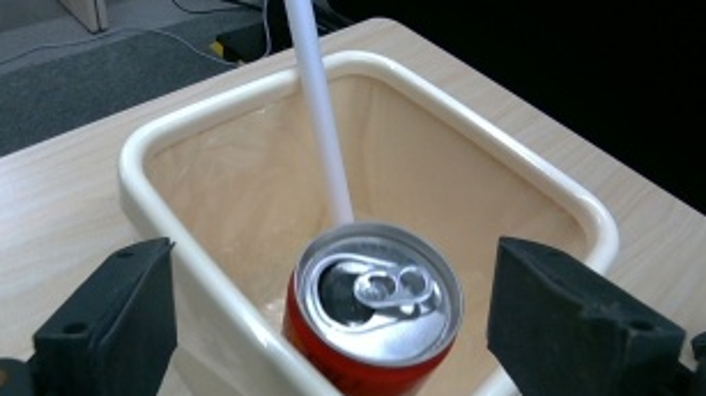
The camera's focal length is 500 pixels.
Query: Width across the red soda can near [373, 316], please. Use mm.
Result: Roughly 53 millimeters.
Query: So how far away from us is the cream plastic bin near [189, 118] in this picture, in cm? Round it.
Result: Depth: 20 centimeters.
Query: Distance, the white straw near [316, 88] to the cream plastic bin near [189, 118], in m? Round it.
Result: It comes to 0.06 meters.
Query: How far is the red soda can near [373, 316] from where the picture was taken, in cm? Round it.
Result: It's 15 centimeters away.
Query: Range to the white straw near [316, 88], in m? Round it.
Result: It's 0.23 meters away.
